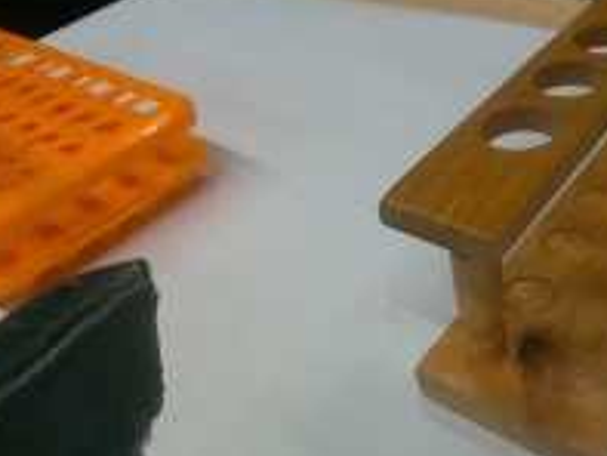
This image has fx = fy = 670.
What's the depth of point x=482, y=146 in this frame in centimeters? Tell me briefly.
Answer:
Looks like 17.8 cm.
What's the depth of point x=522, y=217 in this frame in centimeters? Tell me briefly.
Answer:
Looks like 15.6 cm.
What's the depth of point x=161, y=90 in this frame in centimeters? Tell me briefly.
Answer:
Looks like 34.9 cm.
What's the depth of point x=285, y=211 in this frame in centimeters? Tell me briefly.
Answer:
Looks like 32.8 cm.
What's the depth of point x=72, y=328 in this frame in centimeters? Tell me briefly.
Answer:
Looks like 7.4 cm.
What's the depth of point x=602, y=149 in this frame in centimeters? Tell me briefly.
Answer:
Looks like 27.9 cm.
